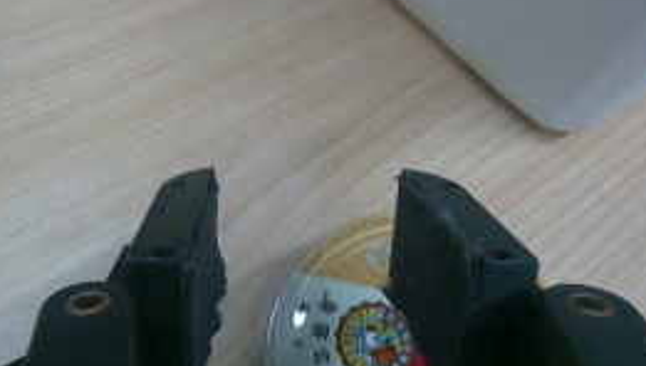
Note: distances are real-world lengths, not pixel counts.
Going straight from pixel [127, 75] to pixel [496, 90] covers 12.7 cm.
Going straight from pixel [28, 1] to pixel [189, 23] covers 5.9 cm.
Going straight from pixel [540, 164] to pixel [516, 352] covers 11.8 cm.
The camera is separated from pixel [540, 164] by 18.5 cm.
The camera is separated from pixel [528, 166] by 18.3 cm.
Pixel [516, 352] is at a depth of 7.9 cm.
